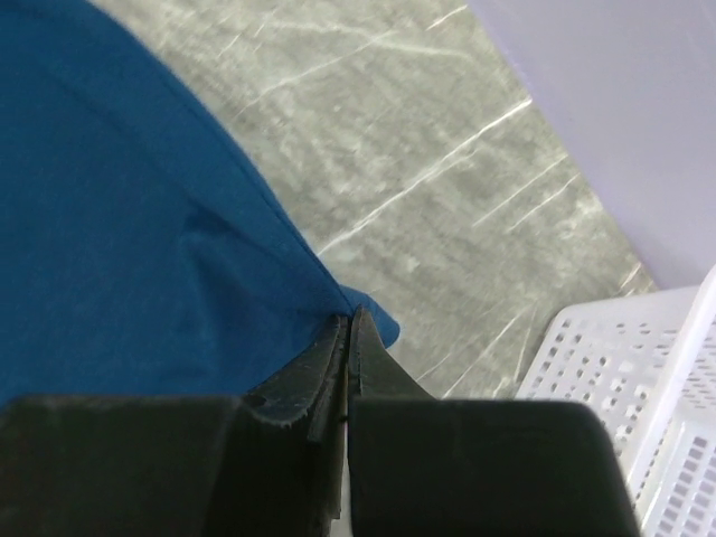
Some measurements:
Prompt: How far is the spot at pixel (699,324) from where the picture was taken (centimeters)? Answer in JSON.
Response: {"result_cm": 18.6}

Prompt: How far is the spot at pixel (15,252) from where the picture was taken (centimeters)? Answer in JSON.
Response: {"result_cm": 15.9}

Prompt: Looking from the camera, how much further away is the spot at pixel (668,495) than the spot at pixel (52,379) (centimeters)? Answer in JSON.
Response: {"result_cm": 18.7}

Prompt: Taking depth into account, what's the distance between the spot at pixel (580,73) and the spot at pixel (52,379) (centimeters)? Answer in JSON.
Response: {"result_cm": 29.3}

Prompt: The spot at pixel (694,318) — depth (centimeters)? Answer in JSON.
Response: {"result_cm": 18.7}

